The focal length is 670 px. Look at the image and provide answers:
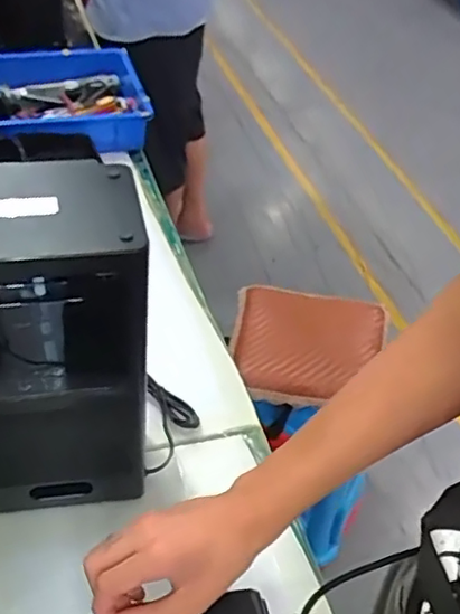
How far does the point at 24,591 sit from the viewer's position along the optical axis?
66.7cm

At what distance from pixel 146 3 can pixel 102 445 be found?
1.301 metres

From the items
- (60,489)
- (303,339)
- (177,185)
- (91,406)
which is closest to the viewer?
(91,406)

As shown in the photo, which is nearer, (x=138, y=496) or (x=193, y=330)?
(x=138, y=496)

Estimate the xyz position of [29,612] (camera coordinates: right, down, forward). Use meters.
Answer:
(-0.212, 0.323, 0.651)

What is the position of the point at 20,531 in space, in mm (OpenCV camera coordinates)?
(-239, 256, 715)

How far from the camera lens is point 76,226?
1.827 feet

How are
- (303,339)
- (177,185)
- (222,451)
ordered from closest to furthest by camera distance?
(222,451), (303,339), (177,185)

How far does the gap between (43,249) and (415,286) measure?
2279 mm

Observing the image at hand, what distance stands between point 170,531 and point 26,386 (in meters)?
0.494

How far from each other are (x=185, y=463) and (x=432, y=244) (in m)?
2.107

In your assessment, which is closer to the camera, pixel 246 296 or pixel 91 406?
pixel 91 406

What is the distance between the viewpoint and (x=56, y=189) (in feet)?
1.948

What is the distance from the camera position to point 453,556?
0.404m

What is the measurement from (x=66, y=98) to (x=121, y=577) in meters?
1.209

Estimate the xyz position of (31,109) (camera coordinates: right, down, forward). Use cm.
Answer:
(-39.3, -38.2, 136.9)

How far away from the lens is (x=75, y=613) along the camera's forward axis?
0.653 meters

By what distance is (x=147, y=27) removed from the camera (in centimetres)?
170.3

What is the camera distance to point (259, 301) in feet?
4.506

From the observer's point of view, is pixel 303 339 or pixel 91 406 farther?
pixel 303 339

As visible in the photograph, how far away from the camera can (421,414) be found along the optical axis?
44.3 centimetres

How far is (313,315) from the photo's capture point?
1.353 meters

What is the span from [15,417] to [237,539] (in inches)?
11.05
